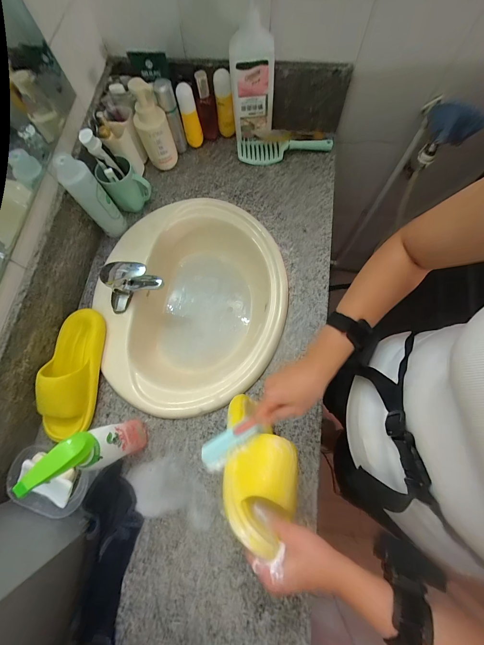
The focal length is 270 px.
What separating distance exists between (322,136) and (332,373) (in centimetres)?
70.3

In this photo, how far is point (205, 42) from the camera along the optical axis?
0.607 metres

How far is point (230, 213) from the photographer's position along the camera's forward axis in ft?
2.258

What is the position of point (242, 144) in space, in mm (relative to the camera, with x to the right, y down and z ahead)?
(1, -479, 729)

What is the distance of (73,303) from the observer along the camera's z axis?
63.3 centimetres

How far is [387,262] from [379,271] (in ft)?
0.053

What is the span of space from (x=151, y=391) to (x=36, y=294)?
29.5 centimetres

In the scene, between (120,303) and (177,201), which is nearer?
(120,303)

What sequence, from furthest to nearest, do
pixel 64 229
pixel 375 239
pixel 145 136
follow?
pixel 375 239 → pixel 145 136 → pixel 64 229

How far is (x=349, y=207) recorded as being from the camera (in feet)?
3.553

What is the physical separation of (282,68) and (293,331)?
60.4 centimetres

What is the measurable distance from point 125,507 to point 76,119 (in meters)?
0.832

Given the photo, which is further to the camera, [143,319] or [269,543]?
[143,319]

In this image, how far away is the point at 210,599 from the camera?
0.479m

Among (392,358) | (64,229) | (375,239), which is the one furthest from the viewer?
(375,239)

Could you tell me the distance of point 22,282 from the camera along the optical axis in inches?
19.84

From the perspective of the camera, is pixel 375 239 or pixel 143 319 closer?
pixel 143 319

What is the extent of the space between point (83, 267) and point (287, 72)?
25.80 inches

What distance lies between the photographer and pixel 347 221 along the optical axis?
115.2 centimetres

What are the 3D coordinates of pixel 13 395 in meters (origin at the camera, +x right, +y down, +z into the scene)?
(-0.426, 0.136, 0.504)

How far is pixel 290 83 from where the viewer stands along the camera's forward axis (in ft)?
2.107

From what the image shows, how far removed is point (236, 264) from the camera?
710 millimetres

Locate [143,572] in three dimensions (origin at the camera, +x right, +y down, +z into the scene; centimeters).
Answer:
(-18.1, 46.1, 49.8)
